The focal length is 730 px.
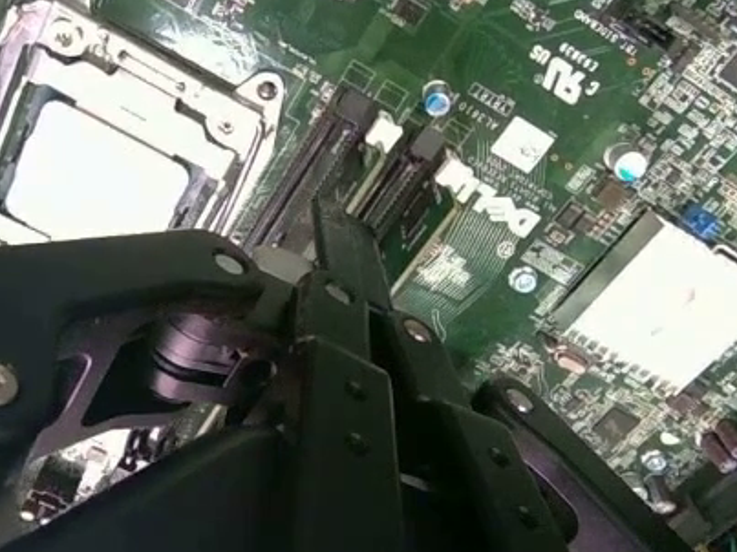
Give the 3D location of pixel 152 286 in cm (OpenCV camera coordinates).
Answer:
(-3.0, 0.1, 9.9)

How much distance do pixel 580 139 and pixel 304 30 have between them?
0.079 meters

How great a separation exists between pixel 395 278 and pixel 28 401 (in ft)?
0.401

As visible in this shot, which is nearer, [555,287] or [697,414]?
[555,287]

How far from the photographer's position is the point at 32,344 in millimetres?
76

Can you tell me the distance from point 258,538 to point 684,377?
18.9 cm

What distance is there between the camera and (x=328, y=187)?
0.202 metres

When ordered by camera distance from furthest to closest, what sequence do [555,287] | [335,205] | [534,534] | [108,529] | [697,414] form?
[697,414]
[555,287]
[335,205]
[534,534]
[108,529]

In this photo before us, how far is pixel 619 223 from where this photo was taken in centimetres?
21.4

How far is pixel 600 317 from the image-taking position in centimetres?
21.8

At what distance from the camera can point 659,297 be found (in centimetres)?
21.5

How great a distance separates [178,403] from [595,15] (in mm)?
141

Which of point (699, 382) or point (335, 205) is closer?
point (335, 205)

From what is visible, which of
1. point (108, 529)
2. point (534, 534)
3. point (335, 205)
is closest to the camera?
point (108, 529)

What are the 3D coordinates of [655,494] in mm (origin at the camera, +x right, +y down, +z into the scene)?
(96, 74, 256)

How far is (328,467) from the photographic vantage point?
0.080 meters

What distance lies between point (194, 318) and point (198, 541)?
0.046m

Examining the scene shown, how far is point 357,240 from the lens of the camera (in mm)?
158

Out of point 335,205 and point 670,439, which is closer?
point 335,205

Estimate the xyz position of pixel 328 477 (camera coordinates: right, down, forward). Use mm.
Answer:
(-4, 22, 78)

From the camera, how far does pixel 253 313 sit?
0.392 feet

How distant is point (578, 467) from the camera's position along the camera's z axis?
117mm

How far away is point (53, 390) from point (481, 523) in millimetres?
51
